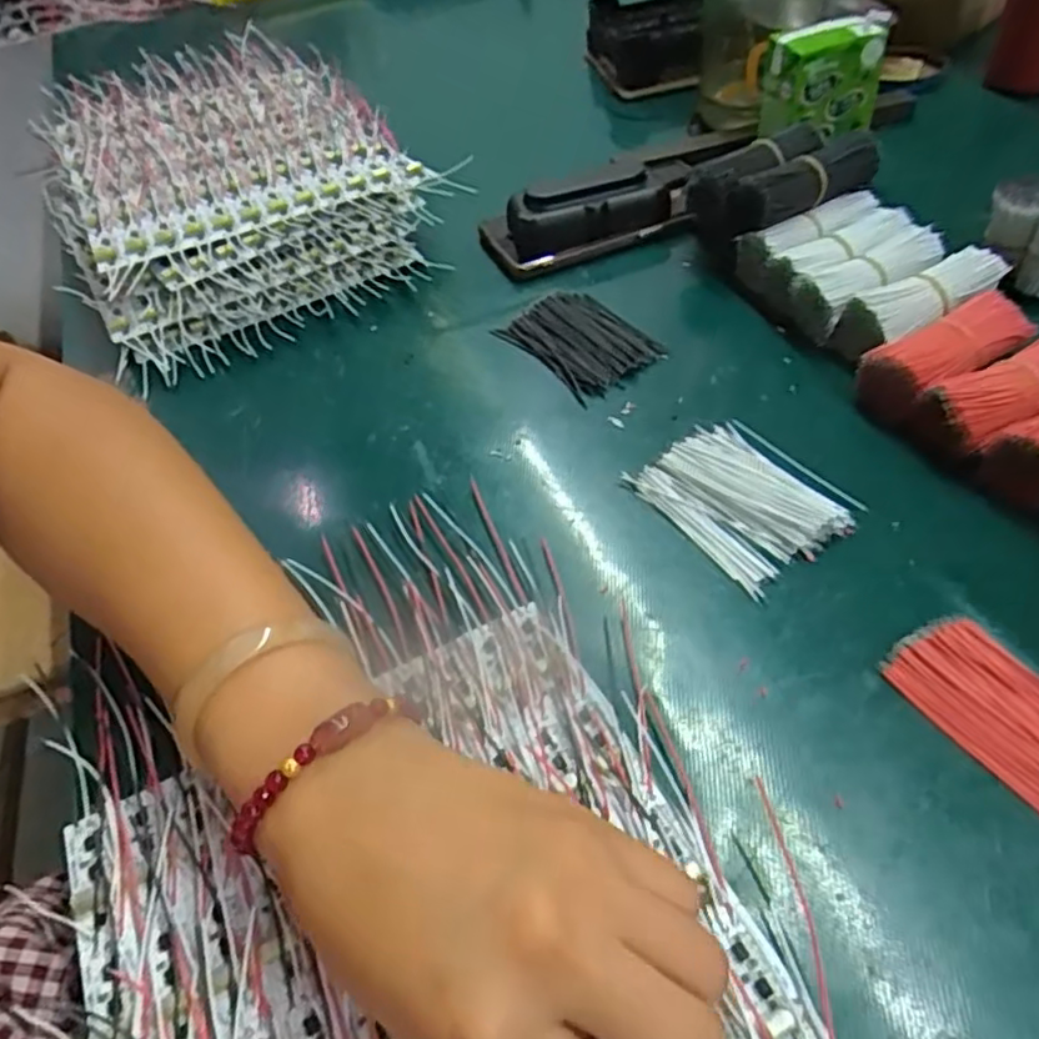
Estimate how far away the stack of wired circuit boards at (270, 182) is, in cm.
57.3
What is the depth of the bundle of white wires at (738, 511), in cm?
36.2
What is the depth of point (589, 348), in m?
0.453
